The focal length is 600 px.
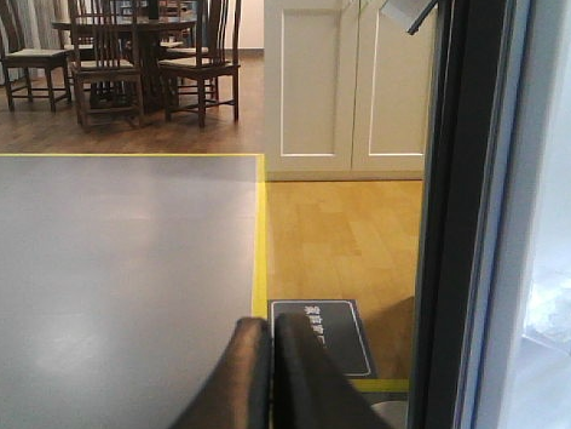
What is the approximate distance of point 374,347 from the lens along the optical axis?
1.772 m

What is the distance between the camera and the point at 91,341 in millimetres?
1743

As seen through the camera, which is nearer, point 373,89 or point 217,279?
point 217,279

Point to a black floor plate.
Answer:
[321, 332]

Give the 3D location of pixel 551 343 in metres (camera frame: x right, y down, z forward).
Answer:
(0.261, 0.127, 0.592)

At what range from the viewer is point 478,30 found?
0.546 metres

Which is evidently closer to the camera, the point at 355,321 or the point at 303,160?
the point at 355,321

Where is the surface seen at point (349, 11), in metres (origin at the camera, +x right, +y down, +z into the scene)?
(0.337, -1.083, 3.186)

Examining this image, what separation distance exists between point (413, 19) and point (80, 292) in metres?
1.518

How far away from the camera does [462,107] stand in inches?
22.57

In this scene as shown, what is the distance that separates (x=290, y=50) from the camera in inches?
127.97

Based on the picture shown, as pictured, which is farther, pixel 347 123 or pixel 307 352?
pixel 347 123

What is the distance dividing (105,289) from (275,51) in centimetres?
176.3

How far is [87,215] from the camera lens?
105.04 inches

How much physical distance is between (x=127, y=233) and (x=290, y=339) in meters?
2.470

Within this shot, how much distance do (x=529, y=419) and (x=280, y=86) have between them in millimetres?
2773

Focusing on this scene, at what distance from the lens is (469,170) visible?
58.1 cm

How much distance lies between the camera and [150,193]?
2.926 m
